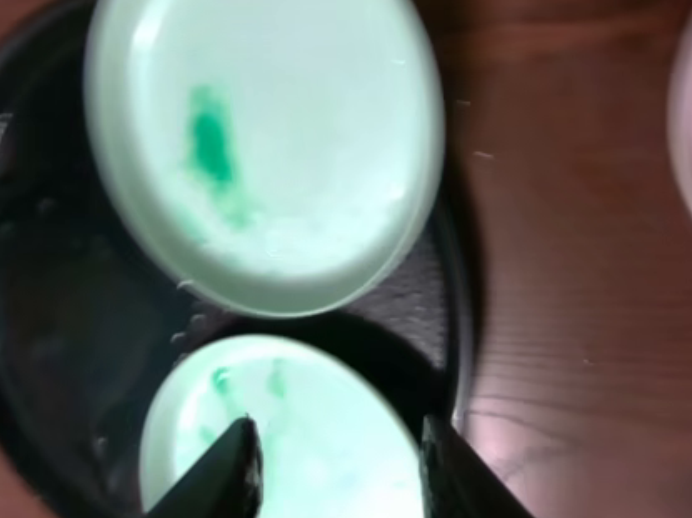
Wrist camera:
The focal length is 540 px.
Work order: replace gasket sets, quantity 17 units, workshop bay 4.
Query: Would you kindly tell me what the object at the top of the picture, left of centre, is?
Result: A pale plate or shallow bowl
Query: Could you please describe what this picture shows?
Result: Two pale dishes with green smears are on a round black tray on a dark brown wooden surface, with two dark gripper fingers at the bottom edge.
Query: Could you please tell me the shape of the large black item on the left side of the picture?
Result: It appears to be round.
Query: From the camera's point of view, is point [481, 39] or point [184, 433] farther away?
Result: point [184, 433]
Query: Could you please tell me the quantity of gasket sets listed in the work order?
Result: 17 units
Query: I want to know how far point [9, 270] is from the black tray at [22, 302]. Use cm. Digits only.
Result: 2.3
